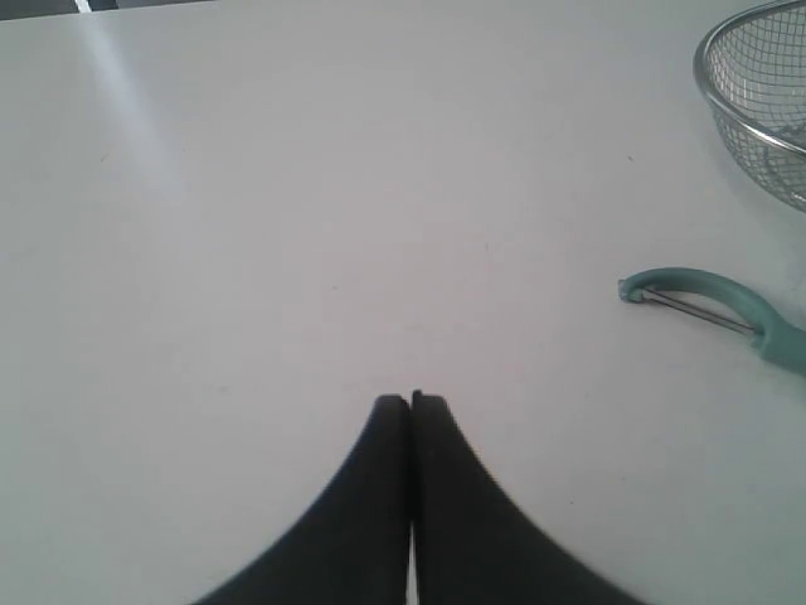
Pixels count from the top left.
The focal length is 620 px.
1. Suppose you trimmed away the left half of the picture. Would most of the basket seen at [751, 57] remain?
Yes.
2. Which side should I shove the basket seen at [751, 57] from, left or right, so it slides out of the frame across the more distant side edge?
Right.
